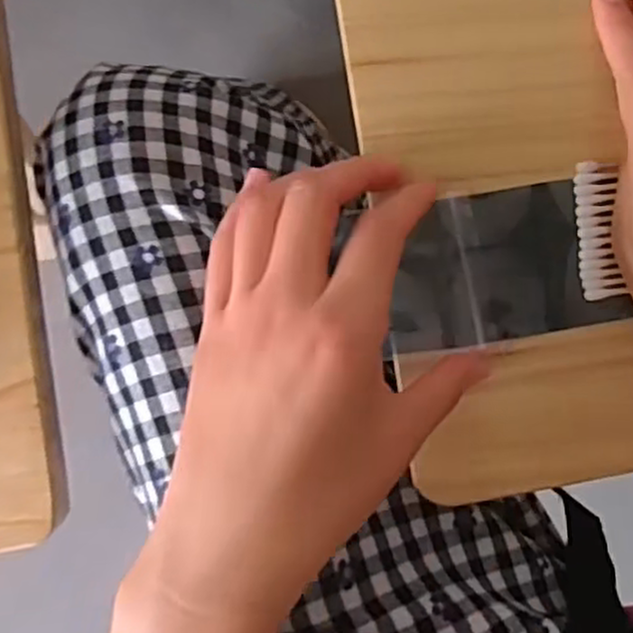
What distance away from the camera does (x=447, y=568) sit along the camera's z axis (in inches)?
13.05

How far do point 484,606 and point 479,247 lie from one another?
14.9cm

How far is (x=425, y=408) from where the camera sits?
10.47 inches

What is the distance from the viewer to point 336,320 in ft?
0.767

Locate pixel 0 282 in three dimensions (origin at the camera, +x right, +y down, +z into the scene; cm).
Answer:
(-12.3, -1.7, 31.6)

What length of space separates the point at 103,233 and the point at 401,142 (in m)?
0.125

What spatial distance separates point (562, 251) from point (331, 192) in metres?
0.105

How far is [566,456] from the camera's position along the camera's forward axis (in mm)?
312

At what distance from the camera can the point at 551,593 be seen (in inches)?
13.57

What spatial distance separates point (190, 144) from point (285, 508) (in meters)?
0.155

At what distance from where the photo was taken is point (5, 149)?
12.16 inches

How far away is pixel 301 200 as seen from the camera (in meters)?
0.253

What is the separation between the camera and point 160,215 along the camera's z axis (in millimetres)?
301

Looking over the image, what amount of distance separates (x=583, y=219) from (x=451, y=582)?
0.162m

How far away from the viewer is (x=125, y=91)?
12.40 inches

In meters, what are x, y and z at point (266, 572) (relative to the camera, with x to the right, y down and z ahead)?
(-0.012, 0.073, 0.238)

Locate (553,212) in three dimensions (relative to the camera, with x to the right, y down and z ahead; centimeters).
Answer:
(10.0, -4.4, 29.0)

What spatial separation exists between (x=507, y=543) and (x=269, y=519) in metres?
0.154
